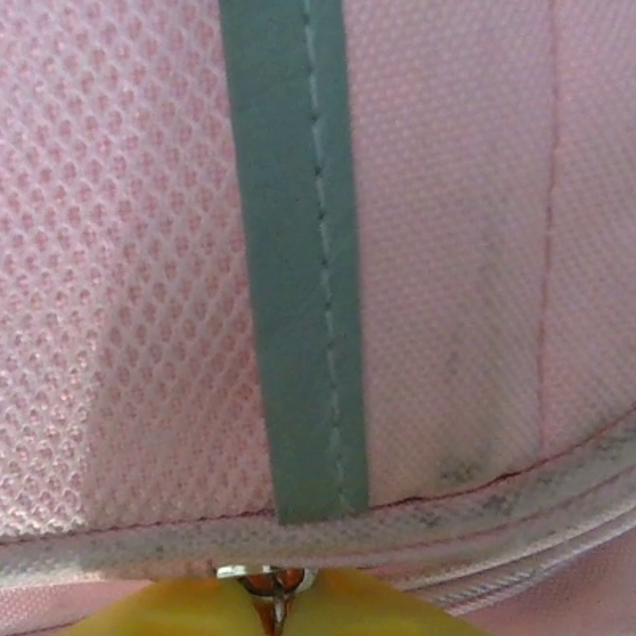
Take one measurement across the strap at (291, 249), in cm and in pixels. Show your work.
Physical span ≈ 1.1 cm
Edge pixels: (247, 253), (355, 245)
Span in pixels = sqrt((355 - 247)^2 + (253 - 245)^2) = 108 px
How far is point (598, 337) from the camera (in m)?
0.07
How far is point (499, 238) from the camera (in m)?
0.07
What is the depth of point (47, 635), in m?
0.09
